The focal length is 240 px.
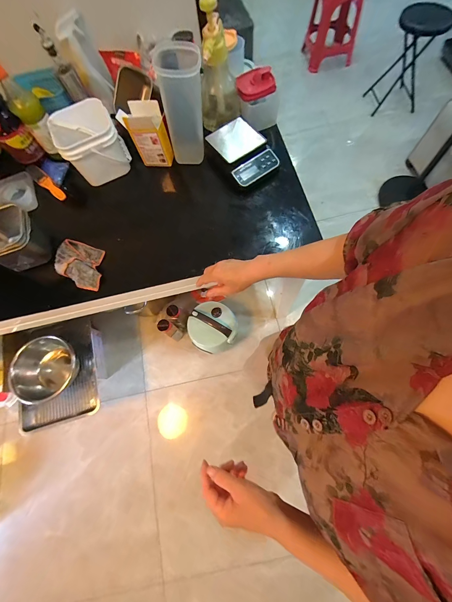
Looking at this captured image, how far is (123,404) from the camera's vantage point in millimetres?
1292

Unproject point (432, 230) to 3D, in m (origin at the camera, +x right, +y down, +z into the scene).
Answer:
(0.163, -0.056, 0.192)

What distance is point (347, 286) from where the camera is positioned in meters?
0.276

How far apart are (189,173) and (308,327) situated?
813 millimetres

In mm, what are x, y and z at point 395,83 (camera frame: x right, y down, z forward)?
(1258, -1617, 1807)

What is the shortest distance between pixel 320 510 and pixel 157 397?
1.170 m

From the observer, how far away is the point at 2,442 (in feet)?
4.481

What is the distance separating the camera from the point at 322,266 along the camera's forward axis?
44.8cm

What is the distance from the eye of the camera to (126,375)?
4.370ft

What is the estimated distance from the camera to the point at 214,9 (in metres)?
0.612

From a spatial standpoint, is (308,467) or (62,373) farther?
(62,373)

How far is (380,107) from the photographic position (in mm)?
1854

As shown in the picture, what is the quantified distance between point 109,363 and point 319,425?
1379 mm

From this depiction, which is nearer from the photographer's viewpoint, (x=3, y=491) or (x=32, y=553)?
(x=32, y=553)

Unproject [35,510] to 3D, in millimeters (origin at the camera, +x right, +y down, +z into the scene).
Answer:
(-887, 979, 1136)

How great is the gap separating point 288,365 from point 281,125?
206.9 centimetres

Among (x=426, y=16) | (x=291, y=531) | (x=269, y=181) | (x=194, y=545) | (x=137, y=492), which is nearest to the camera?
(x=291, y=531)

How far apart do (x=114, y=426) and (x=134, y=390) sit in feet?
0.647

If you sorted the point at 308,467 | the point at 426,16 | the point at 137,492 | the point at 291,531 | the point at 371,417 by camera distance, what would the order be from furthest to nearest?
1. the point at 426,16
2. the point at 137,492
3. the point at 291,531
4. the point at 308,467
5. the point at 371,417

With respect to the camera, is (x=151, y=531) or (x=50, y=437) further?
(x=50, y=437)

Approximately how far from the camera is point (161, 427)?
4.146 ft

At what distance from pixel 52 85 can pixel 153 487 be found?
1.711m

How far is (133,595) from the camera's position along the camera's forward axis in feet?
3.529
